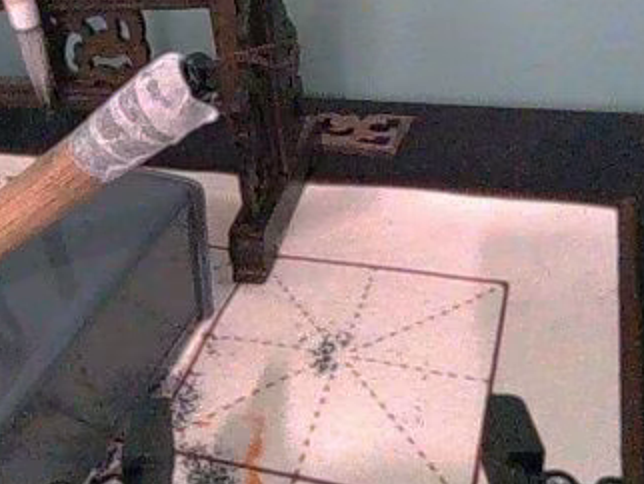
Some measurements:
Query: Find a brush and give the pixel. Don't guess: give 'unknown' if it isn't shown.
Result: [41, 203]
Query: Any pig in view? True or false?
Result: false
